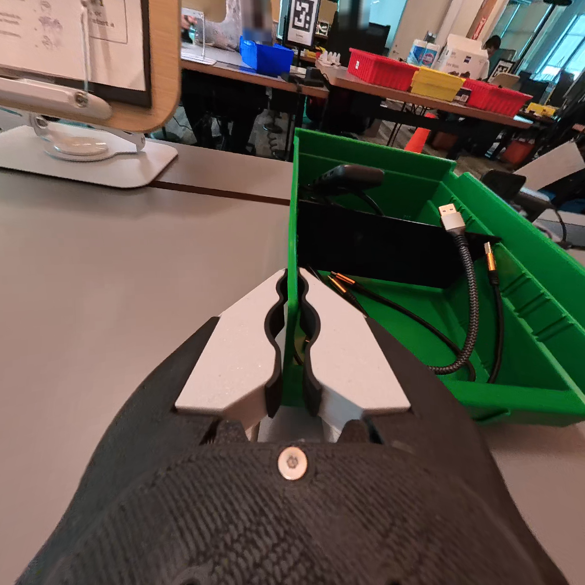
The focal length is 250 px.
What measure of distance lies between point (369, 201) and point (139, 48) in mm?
263

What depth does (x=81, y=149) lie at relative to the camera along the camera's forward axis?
0.347m

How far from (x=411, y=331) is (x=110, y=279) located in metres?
0.290

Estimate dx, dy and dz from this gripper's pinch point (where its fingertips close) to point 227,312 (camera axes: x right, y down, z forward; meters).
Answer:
(-0.026, 0.022, -0.056)

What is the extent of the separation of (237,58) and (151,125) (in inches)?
69.01

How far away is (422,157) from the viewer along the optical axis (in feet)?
1.023

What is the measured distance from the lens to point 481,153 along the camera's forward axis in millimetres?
4031

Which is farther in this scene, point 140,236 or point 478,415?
point 140,236

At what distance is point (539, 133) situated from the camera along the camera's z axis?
3.708 metres

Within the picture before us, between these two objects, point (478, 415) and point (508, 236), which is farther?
point (508, 236)

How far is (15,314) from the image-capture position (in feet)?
0.607

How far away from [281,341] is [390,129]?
5.056 meters

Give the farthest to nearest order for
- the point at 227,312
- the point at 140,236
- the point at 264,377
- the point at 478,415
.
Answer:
1. the point at 140,236
2. the point at 478,415
3. the point at 227,312
4. the point at 264,377

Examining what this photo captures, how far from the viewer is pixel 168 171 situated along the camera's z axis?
37.6 centimetres

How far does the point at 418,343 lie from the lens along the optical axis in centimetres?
23.6

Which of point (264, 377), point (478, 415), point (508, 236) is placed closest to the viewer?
point (264, 377)

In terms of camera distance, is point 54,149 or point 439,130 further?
point 439,130

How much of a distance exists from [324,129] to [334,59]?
434mm

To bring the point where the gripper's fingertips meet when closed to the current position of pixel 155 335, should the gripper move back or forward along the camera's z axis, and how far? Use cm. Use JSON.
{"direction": "forward", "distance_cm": 4.2}

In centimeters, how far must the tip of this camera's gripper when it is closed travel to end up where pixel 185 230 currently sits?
19.4

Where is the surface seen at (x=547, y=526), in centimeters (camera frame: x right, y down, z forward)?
(16.1, 14.7, 15.4)

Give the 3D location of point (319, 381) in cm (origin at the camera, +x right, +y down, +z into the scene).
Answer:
(0.8, 2.6, 7.0)

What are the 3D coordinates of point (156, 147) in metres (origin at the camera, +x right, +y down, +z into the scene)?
(-0.230, -0.245, 0.415)

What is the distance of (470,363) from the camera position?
0.723 feet

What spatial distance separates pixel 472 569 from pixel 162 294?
238 mm

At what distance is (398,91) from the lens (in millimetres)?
1296

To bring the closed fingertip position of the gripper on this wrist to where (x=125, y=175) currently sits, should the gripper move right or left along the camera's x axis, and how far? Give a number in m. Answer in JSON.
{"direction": "left", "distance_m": 0.230}
